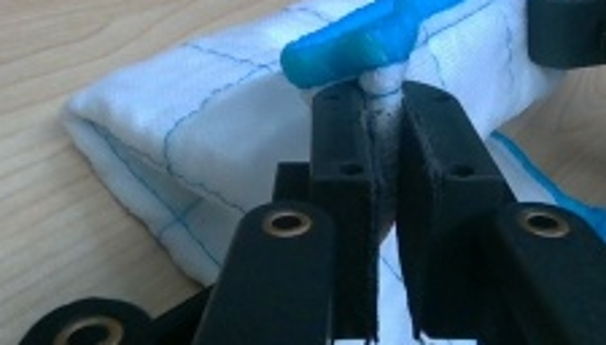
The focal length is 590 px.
- Need depth of pixel 281,6 from the camera.
[1] 44.8 cm [2] 23.9 cm
- 2
- Can you tell how far pixel 176,322 is from the camera?
[1] 10.4 cm [2] 6.9 cm
- 2
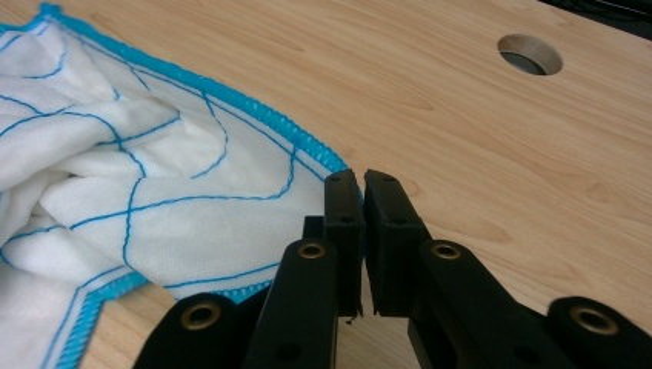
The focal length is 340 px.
- Need depth of pixel 28,334 from the camera.
[1] 12.9 cm [2] 22.9 cm
- 1
- Can you tell how far pixel 97,183 is from the camera?
[1] 13.3 cm [2] 1.3 cm [3] 6.1 cm [4] 2.8 cm
- 1
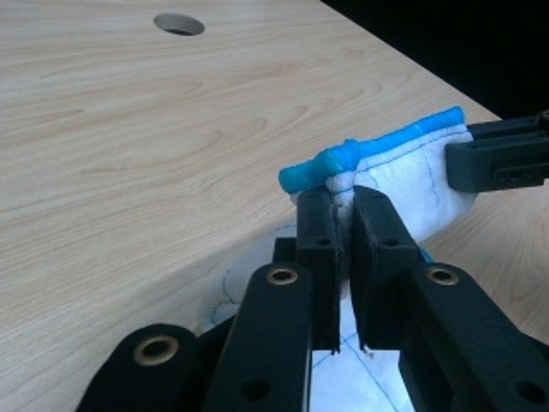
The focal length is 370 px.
- Need depth of pixel 359,172 from the camera.
[1] 21.5 cm [2] 6.3 cm [3] 11.6 cm [4] 39.6 cm
- 3
- Can you tell how far pixel 482,148 is from the camera?
[1] 22.7 cm [2] 15.1 cm
- 2
